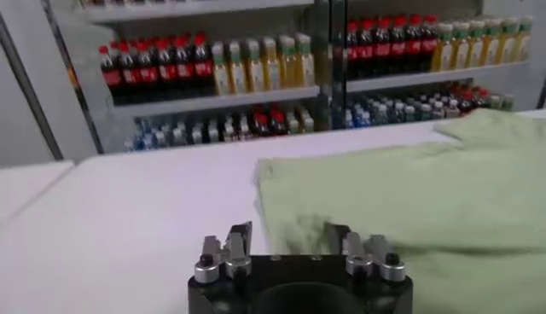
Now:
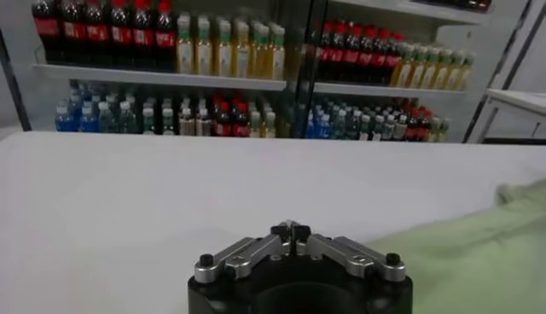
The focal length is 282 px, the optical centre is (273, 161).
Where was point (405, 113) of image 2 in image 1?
[456, 97]
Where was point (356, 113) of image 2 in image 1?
[397, 105]
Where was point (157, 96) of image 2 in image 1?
[204, 121]
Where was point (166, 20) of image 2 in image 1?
[202, 52]
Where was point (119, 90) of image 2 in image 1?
[172, 120]
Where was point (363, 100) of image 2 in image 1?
[406, 91]
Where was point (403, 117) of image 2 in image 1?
[454, 101]
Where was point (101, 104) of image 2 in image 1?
[157, 134]
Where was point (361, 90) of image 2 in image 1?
[399, 81]
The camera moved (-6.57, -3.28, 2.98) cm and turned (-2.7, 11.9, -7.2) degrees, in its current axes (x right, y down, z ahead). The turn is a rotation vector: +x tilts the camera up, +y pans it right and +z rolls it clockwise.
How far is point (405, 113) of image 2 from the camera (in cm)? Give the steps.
In image 1: (456, 97)
Lens distortion: small
Corrected for the turn = (456, 97) rotated by (2.7, -11.9, 7.2) degrees = (390, 108)
Shift in x = 390 - 405 = -15 px
Pixels from centre = 390 - 273 = 117 px
Depth = (focal length × move right - pixels from centre × move ahead) / shift = (282 × (-6.57) - 117 × 2.98) / (-15) = (-1852.74 - 348.66) / (-15) = -2201.4 / (-15) = 146.8 cm
